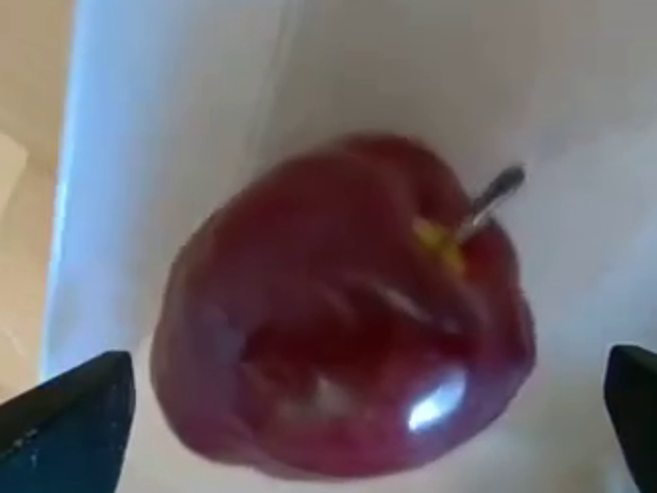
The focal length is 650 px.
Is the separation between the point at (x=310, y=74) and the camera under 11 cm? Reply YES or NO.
NO

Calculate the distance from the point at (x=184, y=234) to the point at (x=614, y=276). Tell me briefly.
roughly 11.8 cm

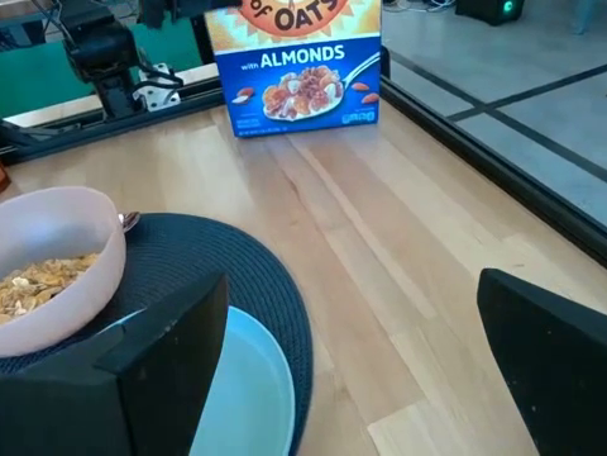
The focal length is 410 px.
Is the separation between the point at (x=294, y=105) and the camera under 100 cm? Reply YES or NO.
YES

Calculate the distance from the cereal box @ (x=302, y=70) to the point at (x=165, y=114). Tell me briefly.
roughly 25.7 cm

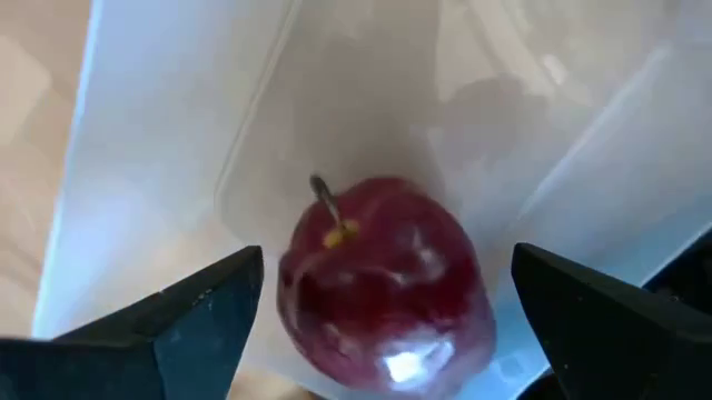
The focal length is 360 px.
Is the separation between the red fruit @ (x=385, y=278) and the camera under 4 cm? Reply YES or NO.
NO

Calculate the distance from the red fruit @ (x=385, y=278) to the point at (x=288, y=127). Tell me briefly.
roughly 8.7 cm

